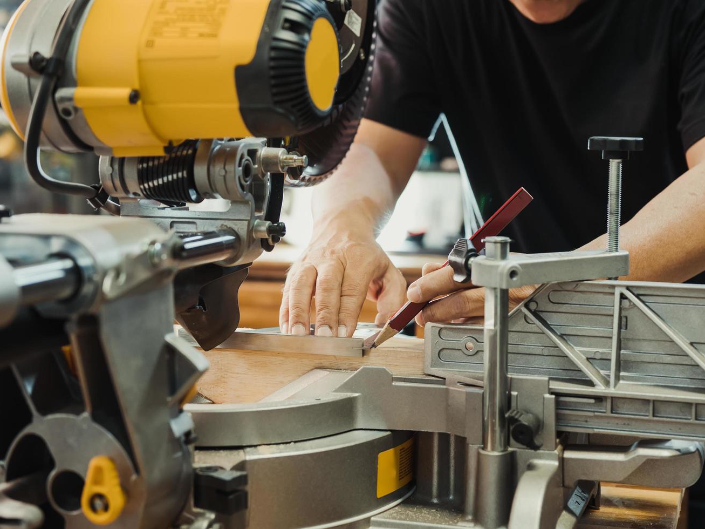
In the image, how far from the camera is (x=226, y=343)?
1.19 metres

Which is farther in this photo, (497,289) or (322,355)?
(322,355)

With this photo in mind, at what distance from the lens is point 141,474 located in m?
0.64

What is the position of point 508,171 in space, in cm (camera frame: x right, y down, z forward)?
(36, -21, 177)

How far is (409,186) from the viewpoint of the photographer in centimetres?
383

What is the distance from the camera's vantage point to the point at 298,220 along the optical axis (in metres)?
3.93

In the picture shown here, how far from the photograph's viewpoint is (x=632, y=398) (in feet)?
2.91

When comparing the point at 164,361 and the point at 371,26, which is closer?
the point at 164,361

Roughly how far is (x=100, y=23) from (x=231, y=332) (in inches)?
19.4

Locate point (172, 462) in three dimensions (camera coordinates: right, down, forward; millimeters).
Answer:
(-156, 171, 678)

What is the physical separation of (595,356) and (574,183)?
0.83 meters

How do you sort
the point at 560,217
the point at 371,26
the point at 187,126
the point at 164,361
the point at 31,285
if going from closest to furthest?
the point at 31,285
the point at 164,361
the point at 187,126
the point at 371,26
the point at 560,217

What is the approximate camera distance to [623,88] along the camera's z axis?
1.59 m

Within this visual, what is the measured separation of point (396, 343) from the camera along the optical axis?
119 centimetres

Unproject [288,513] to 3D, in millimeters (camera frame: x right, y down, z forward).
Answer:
(-69, 266, 835)

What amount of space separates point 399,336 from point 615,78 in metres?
0.76

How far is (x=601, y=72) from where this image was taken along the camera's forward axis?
5.33ft

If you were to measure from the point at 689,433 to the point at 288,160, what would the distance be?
0.57 m

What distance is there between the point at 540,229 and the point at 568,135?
0.22 m

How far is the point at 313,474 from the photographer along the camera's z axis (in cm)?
85

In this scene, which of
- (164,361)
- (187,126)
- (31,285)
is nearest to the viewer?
(31,285)

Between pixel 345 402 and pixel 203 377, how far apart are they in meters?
0.35

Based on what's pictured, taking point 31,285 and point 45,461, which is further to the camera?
point 45,461
